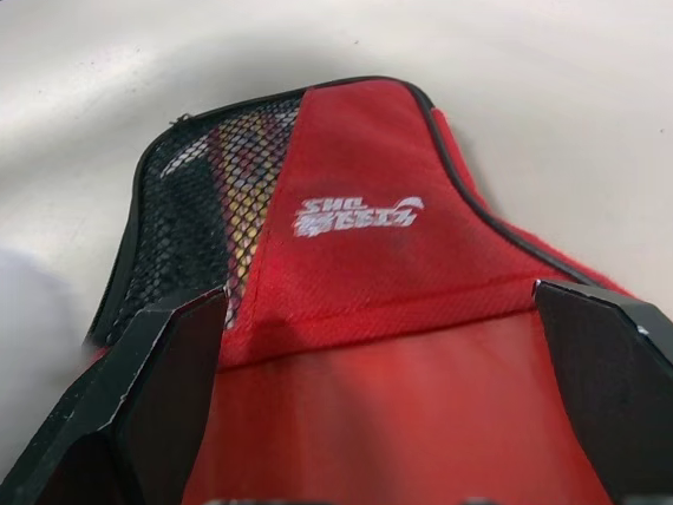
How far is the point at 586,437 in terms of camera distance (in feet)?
0.292

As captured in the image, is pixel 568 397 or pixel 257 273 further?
pixel 257 273

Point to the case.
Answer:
[357,222]

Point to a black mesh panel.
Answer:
[208,203]

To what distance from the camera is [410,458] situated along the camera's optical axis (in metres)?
0.092

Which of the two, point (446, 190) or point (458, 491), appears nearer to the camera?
point (458, 491)

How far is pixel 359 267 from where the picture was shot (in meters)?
0.122

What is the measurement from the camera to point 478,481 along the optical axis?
8.7 centimetres

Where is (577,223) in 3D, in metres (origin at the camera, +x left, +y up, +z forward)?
(-0.071, 0.008, 0.138)

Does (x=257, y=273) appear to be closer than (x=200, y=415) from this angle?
No

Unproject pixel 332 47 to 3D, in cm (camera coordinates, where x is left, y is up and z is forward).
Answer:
(0.2, 10.8, 24.6)

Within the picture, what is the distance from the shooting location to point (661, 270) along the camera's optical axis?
122 millimetres

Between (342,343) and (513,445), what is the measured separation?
0.135ft

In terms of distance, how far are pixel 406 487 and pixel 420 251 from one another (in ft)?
0.190

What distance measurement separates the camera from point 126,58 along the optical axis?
0.295 metres

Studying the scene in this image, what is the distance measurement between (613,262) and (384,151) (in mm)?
74

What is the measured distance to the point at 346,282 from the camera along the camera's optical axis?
12.0 cm

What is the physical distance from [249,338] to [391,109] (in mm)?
101

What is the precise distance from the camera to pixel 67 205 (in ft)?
0.639
